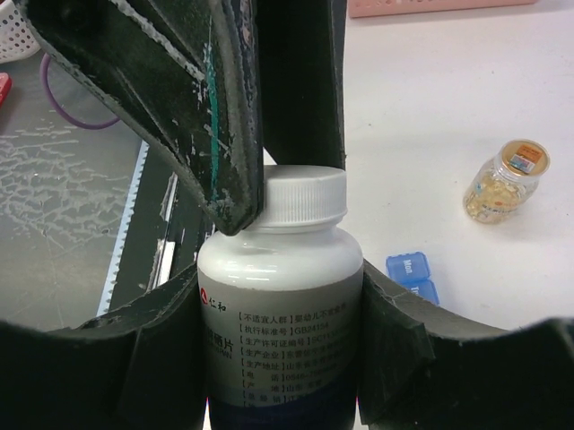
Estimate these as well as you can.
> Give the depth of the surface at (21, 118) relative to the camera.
Roughly 55.8 cm.
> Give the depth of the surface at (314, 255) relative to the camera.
Roughly 8.8 cm.
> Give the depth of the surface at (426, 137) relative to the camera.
Roughly 43.1 cm.
